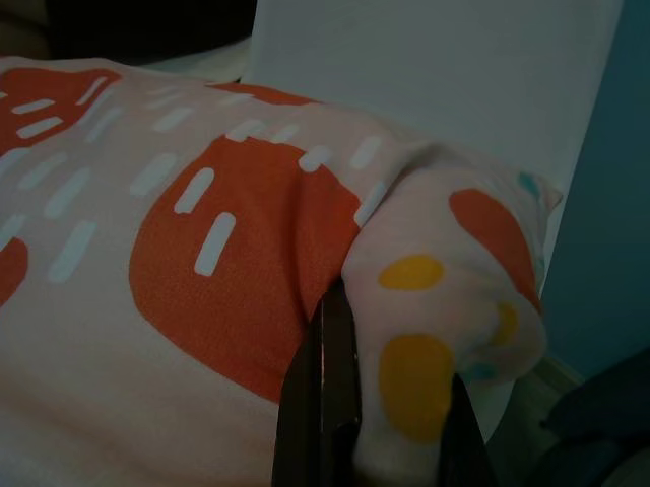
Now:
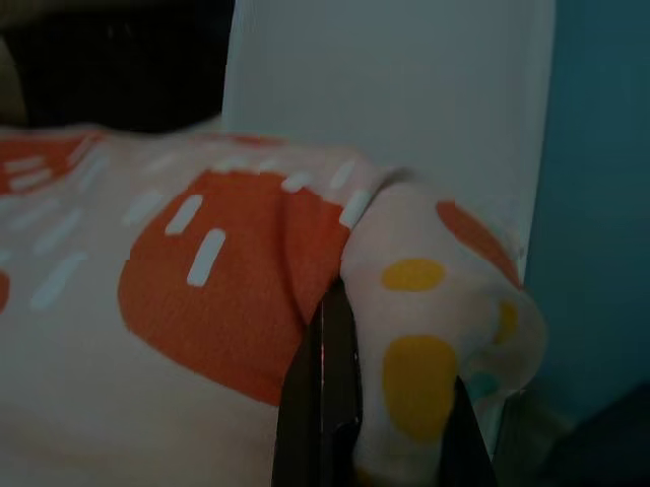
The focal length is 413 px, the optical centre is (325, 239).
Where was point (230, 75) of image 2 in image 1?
out of view
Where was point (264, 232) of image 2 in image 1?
moved
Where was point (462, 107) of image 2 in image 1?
[516, 17]
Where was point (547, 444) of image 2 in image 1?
[553, 395]
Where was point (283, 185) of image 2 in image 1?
moved
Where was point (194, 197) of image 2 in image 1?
moved
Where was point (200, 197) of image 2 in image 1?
moved
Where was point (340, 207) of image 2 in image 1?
moved
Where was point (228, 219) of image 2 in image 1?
moved
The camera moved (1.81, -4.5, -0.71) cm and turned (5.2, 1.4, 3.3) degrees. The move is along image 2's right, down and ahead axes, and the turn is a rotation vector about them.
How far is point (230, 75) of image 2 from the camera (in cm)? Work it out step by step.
Same point in image 1: out of view, so can't triangulate
Depth by eye: about 48.4 cm
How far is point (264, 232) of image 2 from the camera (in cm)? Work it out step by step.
Same point in image 1: it moved, so can't triangulate
Depth by eye: about 10.6 cm
